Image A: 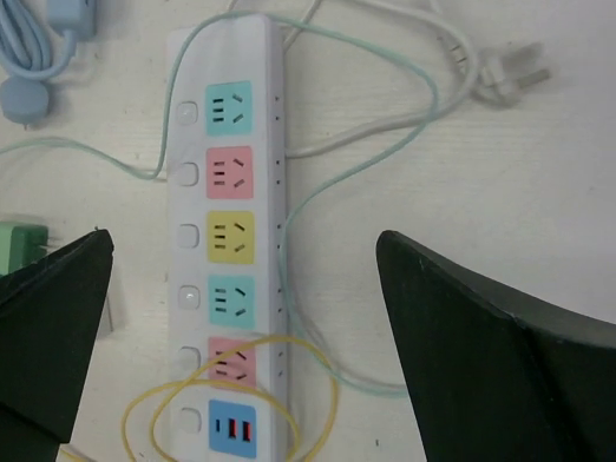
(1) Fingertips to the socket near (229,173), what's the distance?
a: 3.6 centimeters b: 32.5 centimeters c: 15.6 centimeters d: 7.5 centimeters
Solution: c
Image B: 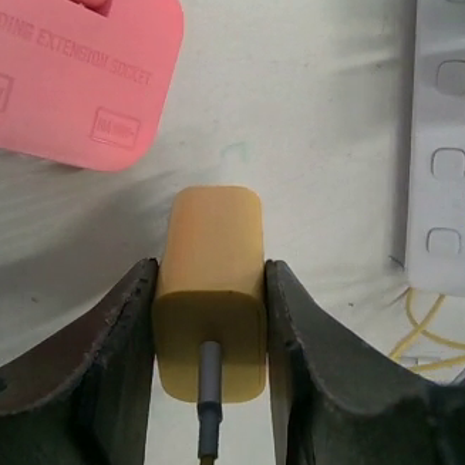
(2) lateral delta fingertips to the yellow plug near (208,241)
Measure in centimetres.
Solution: Left 0.1 centimeters.
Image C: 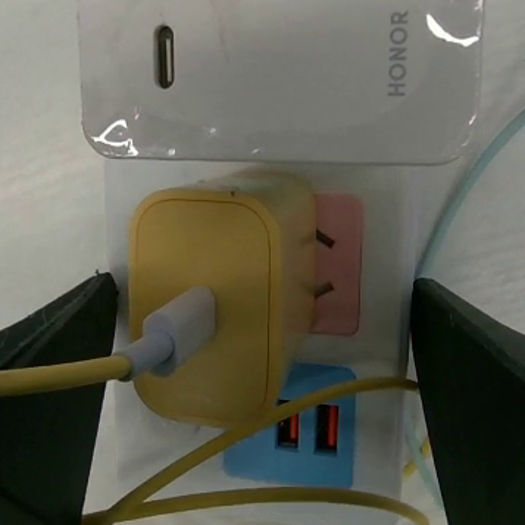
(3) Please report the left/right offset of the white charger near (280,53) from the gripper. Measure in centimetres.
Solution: Right 0.3 centimeters.
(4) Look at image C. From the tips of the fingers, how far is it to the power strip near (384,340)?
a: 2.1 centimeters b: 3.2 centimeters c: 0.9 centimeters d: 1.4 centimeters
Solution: b
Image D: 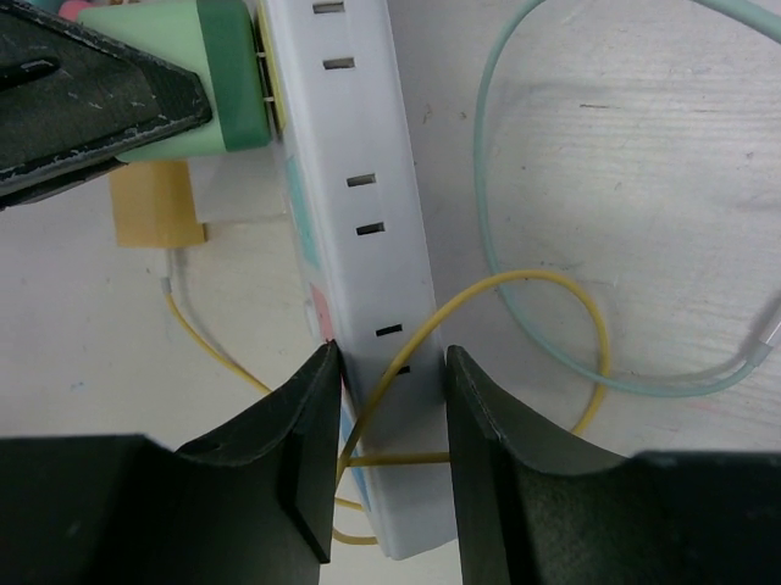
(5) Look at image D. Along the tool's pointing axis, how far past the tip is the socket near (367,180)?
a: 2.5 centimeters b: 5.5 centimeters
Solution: a
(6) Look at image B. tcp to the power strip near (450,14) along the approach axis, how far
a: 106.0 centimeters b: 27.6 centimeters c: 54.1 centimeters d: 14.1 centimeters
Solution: d
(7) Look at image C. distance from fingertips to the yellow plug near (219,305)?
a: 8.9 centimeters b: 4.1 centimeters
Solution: b
